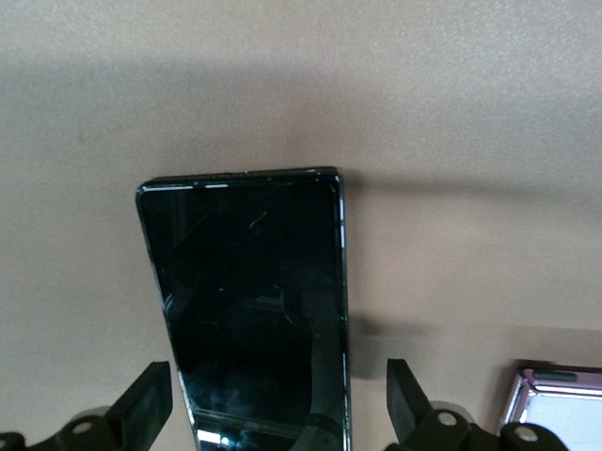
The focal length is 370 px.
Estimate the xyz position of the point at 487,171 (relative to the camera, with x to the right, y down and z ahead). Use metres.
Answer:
(0.061, -0.019, 0.119)

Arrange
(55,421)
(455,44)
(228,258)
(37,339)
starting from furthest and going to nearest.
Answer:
(55,421)
(37,339)
(228,258)
(455,44)

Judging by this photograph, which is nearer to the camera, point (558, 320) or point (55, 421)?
point (558, 320)

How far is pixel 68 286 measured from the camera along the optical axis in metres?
0.15

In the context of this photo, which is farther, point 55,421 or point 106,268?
point 55,421

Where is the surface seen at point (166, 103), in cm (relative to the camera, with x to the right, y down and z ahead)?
(-4.4, -4.1, 11.7)

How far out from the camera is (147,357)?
0.16 metres

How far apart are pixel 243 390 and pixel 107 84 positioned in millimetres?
125

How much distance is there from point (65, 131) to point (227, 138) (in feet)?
0.18

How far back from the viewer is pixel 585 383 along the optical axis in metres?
0.14

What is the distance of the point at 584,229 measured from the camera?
0.12m

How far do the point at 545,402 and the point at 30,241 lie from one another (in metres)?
0.21

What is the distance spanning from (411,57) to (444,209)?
51 mm

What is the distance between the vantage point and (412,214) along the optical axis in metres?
0.13

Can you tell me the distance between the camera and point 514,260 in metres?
0.13

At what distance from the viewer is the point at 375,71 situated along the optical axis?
0.360 ft

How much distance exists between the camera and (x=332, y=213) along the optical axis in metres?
0.12

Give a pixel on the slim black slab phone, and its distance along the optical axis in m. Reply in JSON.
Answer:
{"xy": [249, 301], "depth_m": 0.135}
